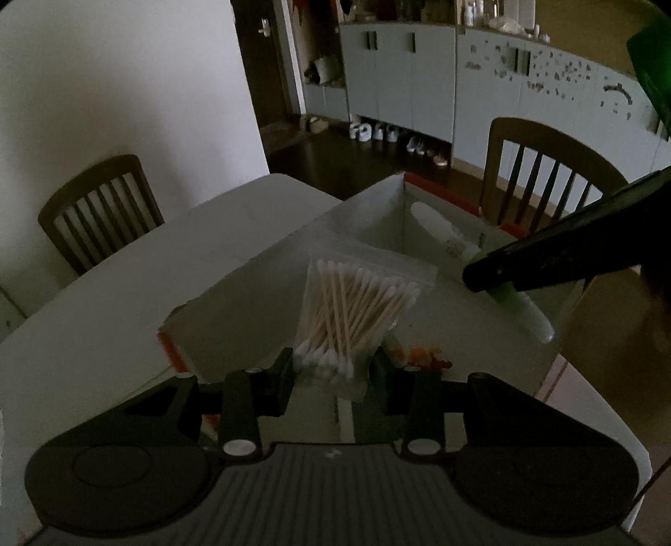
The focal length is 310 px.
**Question:** How far off is the spot at [353, 236] from whoever took this picture?
Options: 31 cm | 15 cm
**Answer:** 31 cm

**Question:** Give me the range from the camera to the open box seen at [268, 269].
Options: 26 cm | 49 cm
**Answer:** 26 cm

**Question:** Depth reading at the worktop seen at [125, 294]?
Options: 40 cm | 64 cm
**Answer:** 40 cm

**Question:** whether the spot at [425, 248] is farther from the viewer than the spot at [322, 476]
Options: No | Yes
**Answer:** Yes

**Question:** What depth does the camera see the spot at [175, 210] at?
Options: 115 cm | 174 cm
**Answer:** 115 cm

**Question:** Check the photo: how much farther is the spot at [175, 95] than the spot at [260, 285]?
Options: 63 cm | 30 cm
**Answer:** 63 cm

